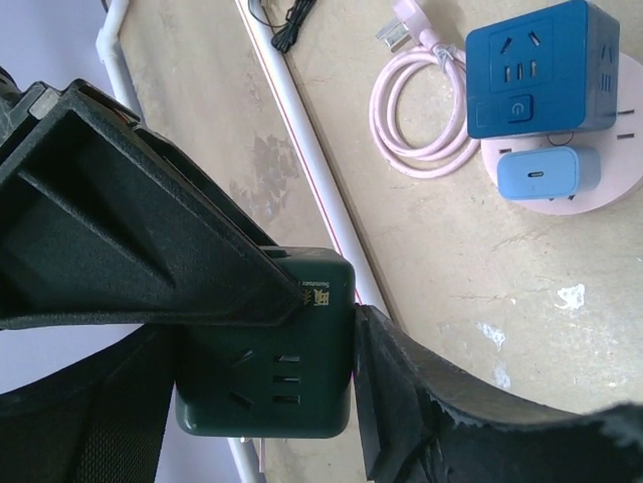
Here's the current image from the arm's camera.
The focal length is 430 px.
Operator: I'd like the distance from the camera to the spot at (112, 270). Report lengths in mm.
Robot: Approximately 118 millimeters.
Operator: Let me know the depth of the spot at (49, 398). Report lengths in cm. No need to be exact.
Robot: Roughly 7 centimeters from the viewpoint.
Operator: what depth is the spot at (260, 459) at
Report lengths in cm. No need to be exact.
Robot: 65 centimeters.
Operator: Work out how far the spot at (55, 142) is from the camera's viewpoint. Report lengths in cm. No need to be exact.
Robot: Looks like 10 centimeters.
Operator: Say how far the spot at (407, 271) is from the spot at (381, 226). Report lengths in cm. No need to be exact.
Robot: Roughly 5 centimeters.
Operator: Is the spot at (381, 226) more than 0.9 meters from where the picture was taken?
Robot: No.
